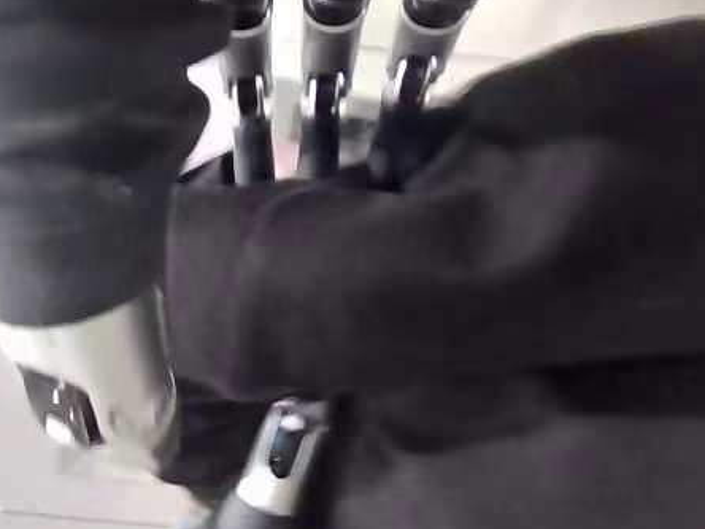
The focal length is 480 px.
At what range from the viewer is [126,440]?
7.2cm

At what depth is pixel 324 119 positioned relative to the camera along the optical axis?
0.13m

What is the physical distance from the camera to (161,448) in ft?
0.26

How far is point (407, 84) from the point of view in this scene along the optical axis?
0.370 feet

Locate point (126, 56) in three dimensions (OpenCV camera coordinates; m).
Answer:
(-0.021, -0.020, 0.042)

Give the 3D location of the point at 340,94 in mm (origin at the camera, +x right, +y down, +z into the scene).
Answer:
(-3, -47, 130)

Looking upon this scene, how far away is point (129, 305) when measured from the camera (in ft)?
0.19

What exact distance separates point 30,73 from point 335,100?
0.10 metres

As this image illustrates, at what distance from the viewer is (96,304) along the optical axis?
5.6 centimetres

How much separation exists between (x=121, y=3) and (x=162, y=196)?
0.076ft

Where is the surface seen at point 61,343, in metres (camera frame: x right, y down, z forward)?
(-0.037, 0.010, 0.057)

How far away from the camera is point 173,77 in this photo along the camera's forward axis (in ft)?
0.16

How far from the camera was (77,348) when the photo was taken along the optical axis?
58 millimetres

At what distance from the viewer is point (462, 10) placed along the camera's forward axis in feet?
0.34
